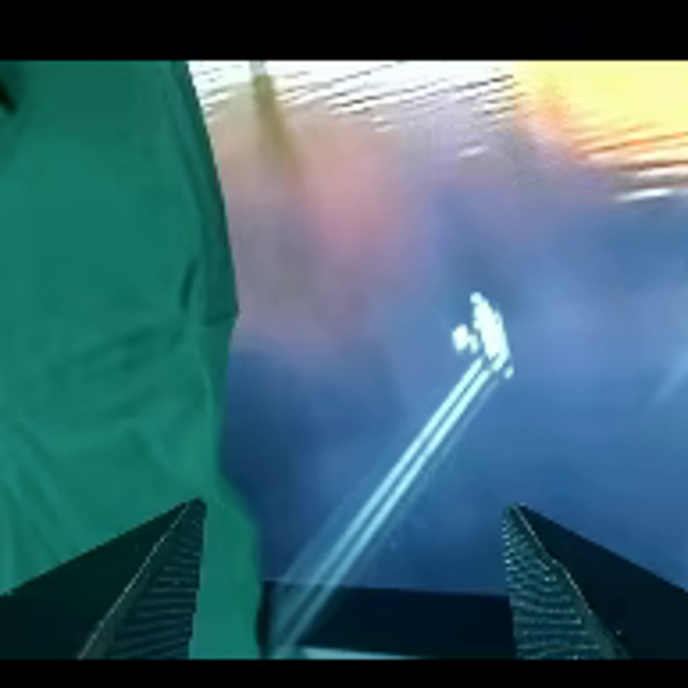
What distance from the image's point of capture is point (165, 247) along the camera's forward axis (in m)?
0.31

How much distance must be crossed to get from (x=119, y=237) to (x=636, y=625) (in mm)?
254

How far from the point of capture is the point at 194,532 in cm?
15.4

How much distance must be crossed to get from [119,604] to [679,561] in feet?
0.75

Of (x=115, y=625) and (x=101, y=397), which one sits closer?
(x=115, y=625)

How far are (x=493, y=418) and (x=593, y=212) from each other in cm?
7.8

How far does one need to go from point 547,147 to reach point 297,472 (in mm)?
158

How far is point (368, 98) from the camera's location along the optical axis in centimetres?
26.0

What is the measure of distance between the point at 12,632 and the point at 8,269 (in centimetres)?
27.3

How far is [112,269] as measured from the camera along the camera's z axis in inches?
12.73

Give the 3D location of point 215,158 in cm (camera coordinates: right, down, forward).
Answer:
(-4.5, -6.4, 28.7)

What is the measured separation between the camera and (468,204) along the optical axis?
26.2cm

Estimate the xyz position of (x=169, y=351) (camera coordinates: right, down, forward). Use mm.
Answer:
(-71, 3, 330)

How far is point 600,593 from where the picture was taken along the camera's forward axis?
0.12 meters

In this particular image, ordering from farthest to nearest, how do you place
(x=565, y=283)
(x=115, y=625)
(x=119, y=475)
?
(x=119, y=475)
(x=565, y=283)
(x=115, y=625)

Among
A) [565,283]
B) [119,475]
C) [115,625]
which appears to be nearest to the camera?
[115,625]

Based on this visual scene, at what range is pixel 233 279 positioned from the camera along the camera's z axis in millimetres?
305

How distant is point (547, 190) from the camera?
9.91 inches

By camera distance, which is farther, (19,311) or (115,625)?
(19,311)

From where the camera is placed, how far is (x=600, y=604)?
120mm

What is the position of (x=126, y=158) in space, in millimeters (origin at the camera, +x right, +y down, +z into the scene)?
(-80, -68, 300)

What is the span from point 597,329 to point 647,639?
16.6 cm

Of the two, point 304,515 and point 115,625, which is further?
point 304,515
